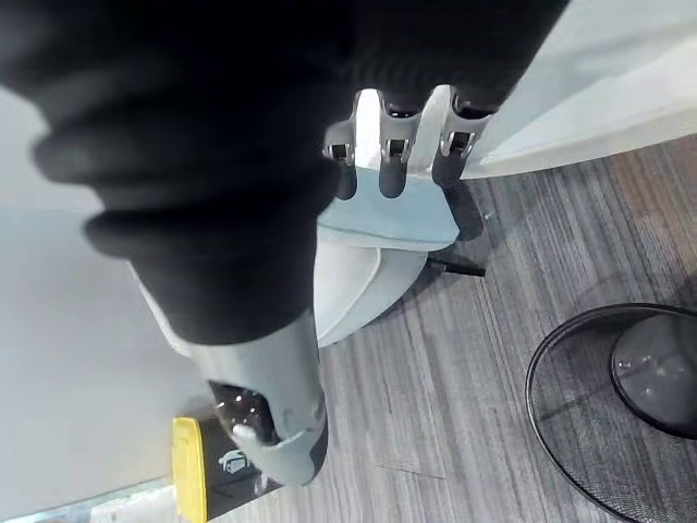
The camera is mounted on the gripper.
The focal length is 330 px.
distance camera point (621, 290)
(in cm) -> 52.6 cm.
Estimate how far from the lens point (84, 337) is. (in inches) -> 53.1 in.
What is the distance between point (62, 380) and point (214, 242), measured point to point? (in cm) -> 166.3 cm.
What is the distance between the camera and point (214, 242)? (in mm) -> 53 mm.
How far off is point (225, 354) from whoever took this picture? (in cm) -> 6.4 cm.
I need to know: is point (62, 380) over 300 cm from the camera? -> No.
